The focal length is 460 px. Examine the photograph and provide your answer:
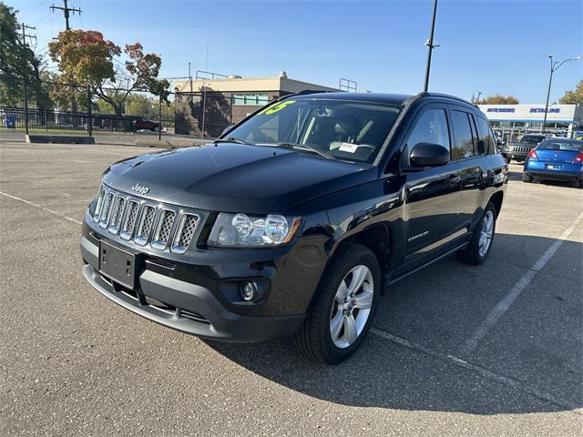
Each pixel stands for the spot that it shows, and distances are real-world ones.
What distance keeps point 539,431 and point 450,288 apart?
7.48ft

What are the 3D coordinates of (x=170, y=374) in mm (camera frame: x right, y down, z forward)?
(-752, 973, 2859)

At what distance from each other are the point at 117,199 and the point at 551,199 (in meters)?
11.9

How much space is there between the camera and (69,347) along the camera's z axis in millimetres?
3100

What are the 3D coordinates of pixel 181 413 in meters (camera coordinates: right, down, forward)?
(-0.60, 1.07, 2.51)

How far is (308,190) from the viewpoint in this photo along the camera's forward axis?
275 centimetres

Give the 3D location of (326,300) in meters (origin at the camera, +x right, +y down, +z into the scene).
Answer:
(0.21, 0.50, 2.80)

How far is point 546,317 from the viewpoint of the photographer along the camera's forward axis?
4223 millimetres

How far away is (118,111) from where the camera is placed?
44.1m

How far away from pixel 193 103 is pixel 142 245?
45.2 m

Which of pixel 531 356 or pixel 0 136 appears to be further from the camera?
pixel 0 136

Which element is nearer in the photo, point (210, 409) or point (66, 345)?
point (210, 409)

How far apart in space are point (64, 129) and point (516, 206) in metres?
24.7

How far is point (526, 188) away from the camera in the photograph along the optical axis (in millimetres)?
14258

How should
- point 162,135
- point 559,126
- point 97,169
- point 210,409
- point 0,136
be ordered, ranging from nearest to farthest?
1. point 210,409
2. point 97,169
3. point 0,136
4. point 162,135
5. point 559,126

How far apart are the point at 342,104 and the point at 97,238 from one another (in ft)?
7.77

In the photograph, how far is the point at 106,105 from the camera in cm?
6850

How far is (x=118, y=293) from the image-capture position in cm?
291

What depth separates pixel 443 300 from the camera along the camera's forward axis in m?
4.40

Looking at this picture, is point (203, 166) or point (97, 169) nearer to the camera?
point (203, 166)

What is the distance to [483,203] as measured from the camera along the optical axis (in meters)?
5.38

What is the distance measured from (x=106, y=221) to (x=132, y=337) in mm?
862

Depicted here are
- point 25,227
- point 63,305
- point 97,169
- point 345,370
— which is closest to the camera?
point 345,370
